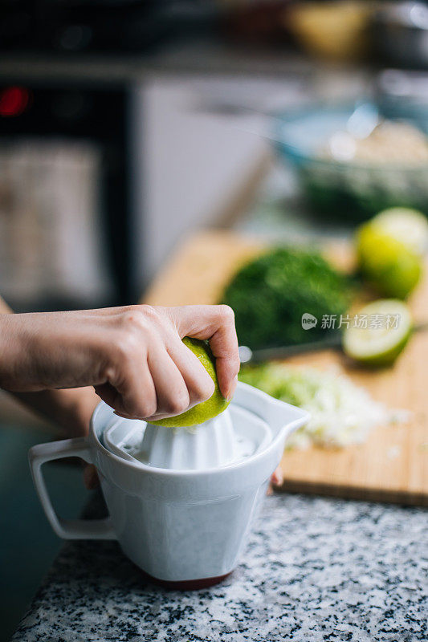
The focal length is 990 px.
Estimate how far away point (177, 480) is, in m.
0.597
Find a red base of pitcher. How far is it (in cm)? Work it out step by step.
Pixel: (187, 583)
Edge pixels: (150, 581), (230, 574)
Size in the image = √((230 - 150)² + (581 - 574)²) = 80 px
Real size ≈ 5.4 cm
Depth = focal length · real size / size in the image = 990 · 5.4 / 80 = 66.8 cm
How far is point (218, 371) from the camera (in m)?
0.609
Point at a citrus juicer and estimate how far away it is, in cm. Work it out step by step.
Pixel: (178, 484)
Edge pixels: (50, 520), (306, 419)
Size in the image = √((306 - 50)² + (520 - 419)²) = 275 px
Real size ≈ 17.6 cm
Depth = focal length · real size / size in the image = 990 · 17.6 / 275 = 63.4 cm
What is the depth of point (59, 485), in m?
0.845
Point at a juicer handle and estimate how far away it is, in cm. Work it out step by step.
Pixel: (45, 499)
Edge pixels: (47, 443), (85, 538)
Size in the image = √((85 - 47)² + (538 - 443)²) = 102 px
Real size ≈ 6.7 cm
Depth = focal length · real size / size in the image = 990 · 6.7 / 102 = 65.0 cm
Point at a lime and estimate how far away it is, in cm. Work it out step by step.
Pixel: (203, 406)
Edge pixels: (193, 425), (207, 343)
Size in the image = √((207 - 193)² + (425 - 343)²) = 83 px
Real size ≈ 5.2 cm
Depth = focal length · real size / size in the image = 990 · 5.2 / 83 = 62.0 cm
